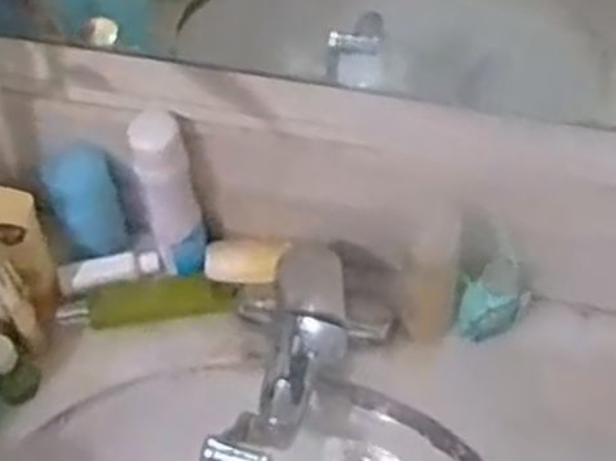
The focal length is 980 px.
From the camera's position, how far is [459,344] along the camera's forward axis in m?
0.776

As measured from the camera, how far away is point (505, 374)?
77.3 cm

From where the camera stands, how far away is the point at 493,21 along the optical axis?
39.20 inches

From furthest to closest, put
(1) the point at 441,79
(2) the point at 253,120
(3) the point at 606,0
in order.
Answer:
1. (1) the point at 441,79
2. (3) the point at 606,0
3. (2) the point at 253,120

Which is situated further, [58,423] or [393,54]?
[393,54]

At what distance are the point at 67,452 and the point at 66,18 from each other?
0.350 metres

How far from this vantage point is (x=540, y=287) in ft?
2.497

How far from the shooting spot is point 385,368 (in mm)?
771

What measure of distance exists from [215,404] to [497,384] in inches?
9.08

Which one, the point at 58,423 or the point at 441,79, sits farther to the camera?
the point at 441,79

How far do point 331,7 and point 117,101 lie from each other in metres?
0.417

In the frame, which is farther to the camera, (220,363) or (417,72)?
(417,72)

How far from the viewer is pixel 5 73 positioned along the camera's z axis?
2.274ft

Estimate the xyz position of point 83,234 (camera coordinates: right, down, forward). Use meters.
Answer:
(-0.175, 0.002, 0.768)

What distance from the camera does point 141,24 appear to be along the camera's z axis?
91.3 cm

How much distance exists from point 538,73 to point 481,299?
0.364m

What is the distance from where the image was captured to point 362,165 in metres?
0.762

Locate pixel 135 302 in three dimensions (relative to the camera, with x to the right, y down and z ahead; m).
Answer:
(-0.135, 0.055, 0.777)

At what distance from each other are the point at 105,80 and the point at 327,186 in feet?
0.656

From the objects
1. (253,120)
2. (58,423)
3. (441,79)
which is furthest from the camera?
(441,79)

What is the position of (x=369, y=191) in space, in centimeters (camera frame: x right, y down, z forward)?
(4.9, -3.2, 77.5)

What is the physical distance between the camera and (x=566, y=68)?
972 mm

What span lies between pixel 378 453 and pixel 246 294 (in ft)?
0.589
